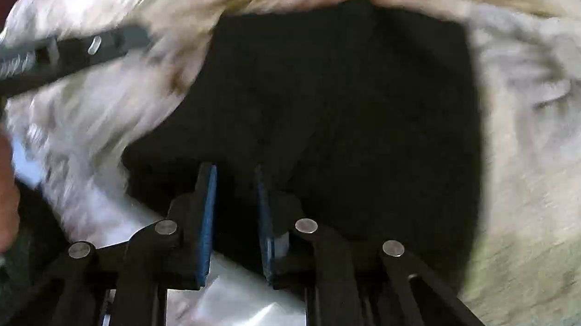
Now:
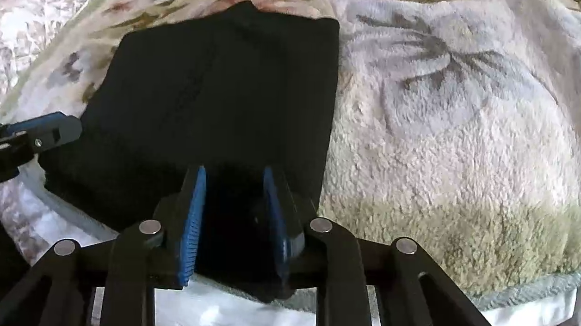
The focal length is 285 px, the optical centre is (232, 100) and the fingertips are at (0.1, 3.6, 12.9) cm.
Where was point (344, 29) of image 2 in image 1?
[471, 37]
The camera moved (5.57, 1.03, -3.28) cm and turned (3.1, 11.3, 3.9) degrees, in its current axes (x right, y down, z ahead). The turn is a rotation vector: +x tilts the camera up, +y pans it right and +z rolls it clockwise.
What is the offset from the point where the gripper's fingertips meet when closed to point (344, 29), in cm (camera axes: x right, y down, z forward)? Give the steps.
Match in image 1: (471, 37)
Lens distortion: too large to triangulate
Depth by eye ≈ 23.4 cm
Right of the camera ≈ 9.9 cm
Down from the camera ≈ -6.3 cm
From the fingertips = (right, down, depth) - fingertips = (9.9, -6.3, 23.4) - (0.1, 3.6, 12.9) = (9.8, -9.9, 10.5) cm
Between the fingers? no
